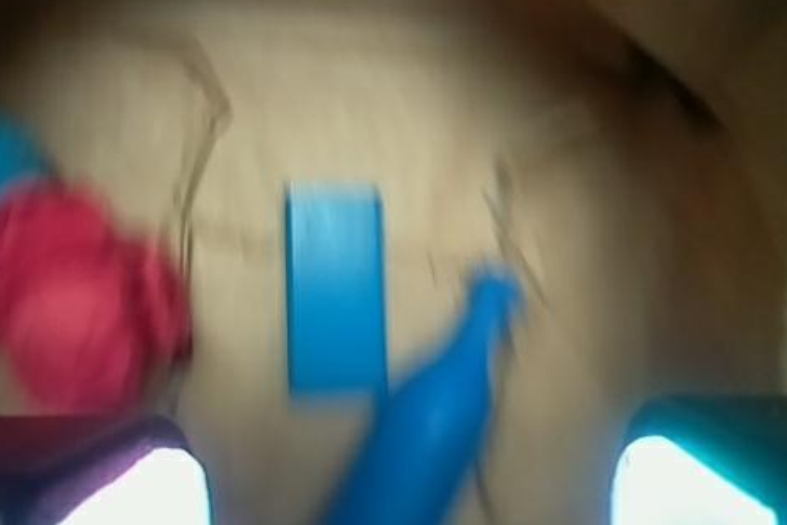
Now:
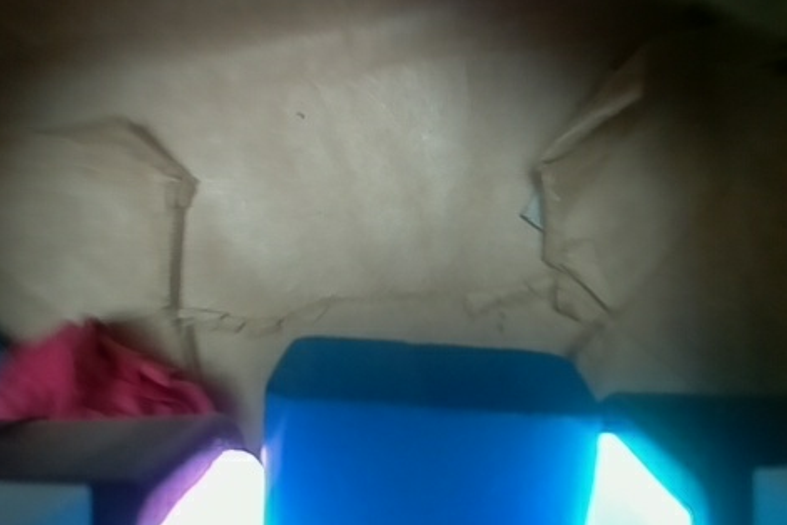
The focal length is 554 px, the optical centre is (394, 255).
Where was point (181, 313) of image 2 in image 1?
[186, 217]
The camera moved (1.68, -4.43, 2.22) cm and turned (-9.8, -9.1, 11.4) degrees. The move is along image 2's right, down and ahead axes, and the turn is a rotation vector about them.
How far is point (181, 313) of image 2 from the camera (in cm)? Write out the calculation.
Same point in image 1: (186, 217)
Lens distortion: small
Without the rotation = (186, 217) rotated by (9.8, 9.1, -11.4) degrees = (266, 157)
Shift in y = 157 - 313 = -156 px
Pixels from centre = 157 - 255 = -98 px
Depth = (focal length · move down - pixels from centre · move ahead) / shift = (554 · (-4.43) - (-98) · 2.22) / (-156) = (-2454.22 - (-217.56)) / (-156) = -2236.66 / (-156) = 14.3 cm
